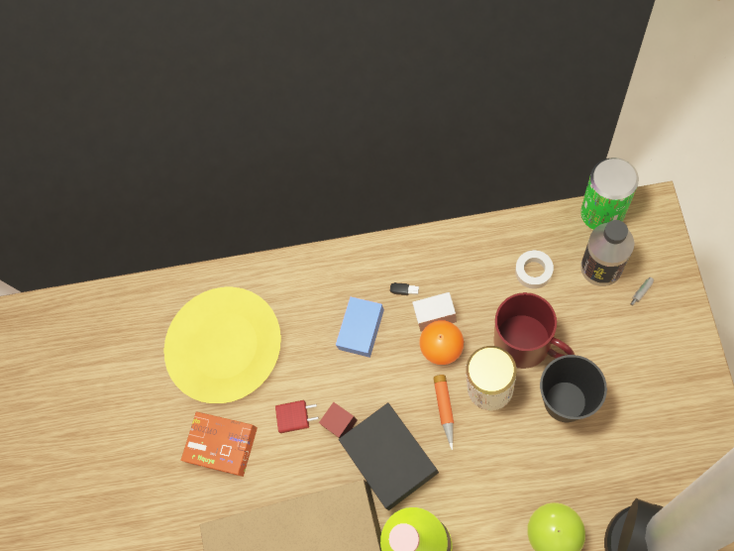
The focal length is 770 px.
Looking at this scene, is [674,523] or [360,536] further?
[360,536]

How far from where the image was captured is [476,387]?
99.7 cm

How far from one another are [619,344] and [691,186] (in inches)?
37.83

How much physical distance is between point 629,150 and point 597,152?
1.387ft

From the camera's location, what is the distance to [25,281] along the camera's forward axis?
72.57 inches

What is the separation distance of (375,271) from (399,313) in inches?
3.17

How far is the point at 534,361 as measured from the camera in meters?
1.085

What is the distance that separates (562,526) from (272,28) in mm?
796

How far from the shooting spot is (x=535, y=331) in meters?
1.130

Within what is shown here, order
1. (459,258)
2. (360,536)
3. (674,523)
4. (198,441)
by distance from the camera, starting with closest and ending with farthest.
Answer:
(674,523)
(360,536)
(198,441)
(459,258)

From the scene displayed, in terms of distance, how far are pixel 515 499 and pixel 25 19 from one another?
938 mm

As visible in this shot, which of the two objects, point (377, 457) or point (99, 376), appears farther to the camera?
point (99, 376)

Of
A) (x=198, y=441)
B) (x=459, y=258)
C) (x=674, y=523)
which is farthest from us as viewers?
(x=459, y=258)

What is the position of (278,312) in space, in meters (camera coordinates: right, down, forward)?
(-0.138, 0.058, 1.202)

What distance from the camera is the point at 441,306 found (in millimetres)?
1120

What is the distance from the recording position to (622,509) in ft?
3.340

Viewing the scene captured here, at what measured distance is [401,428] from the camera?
3.502ft

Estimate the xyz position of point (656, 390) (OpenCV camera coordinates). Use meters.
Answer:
(0.410, 0.164, 1.080)

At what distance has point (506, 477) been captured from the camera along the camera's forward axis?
106.8cm

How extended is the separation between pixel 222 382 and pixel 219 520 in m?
0.214

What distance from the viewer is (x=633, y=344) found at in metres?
1.107

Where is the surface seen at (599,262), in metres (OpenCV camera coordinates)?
(0.325, -0.019, 1.065)

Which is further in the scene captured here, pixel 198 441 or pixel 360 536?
pixel 198 441
